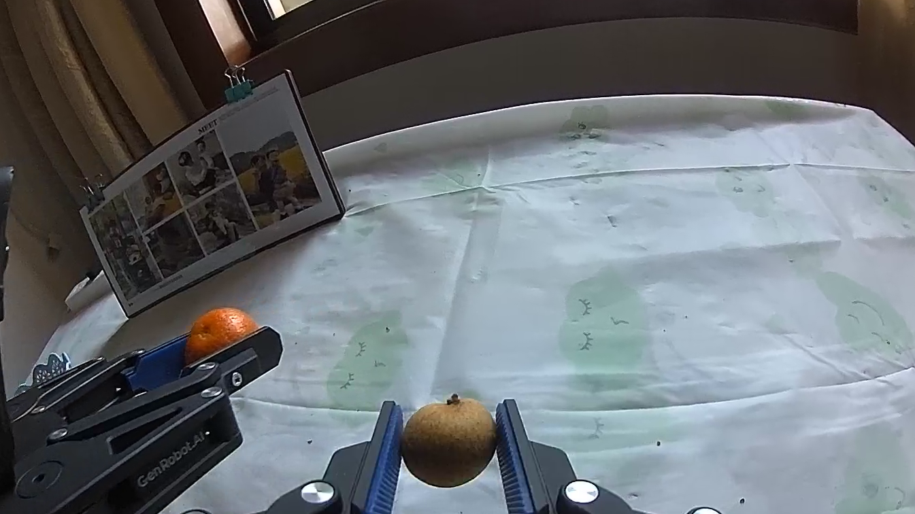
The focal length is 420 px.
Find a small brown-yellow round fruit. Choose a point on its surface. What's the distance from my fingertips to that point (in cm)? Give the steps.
Where the fingertips would meet: pixel (451, 422), depth ≈ 12.9 cm
Small brown-yellow round fruit: pixel (450, 439), depth ≈ 10.8 cm
Ahead = object depth - fingertip depth = 10.8 - 12.9 = -2.1 cm
Right of the fingertips ≈ -0.1 cm
Down from the fingertips ≈ -0.1 cm
Distance = √(ahead² + right² + down²) = √((-2.1)² + (-0.1)² + (-0.1)²) = 2.1 cm
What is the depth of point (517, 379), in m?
0.19
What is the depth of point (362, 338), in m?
0.24
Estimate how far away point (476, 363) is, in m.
0.20
